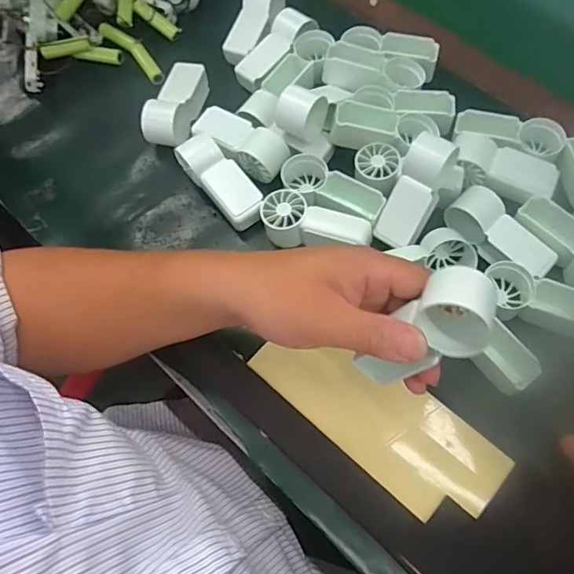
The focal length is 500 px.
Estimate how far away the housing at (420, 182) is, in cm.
41.2
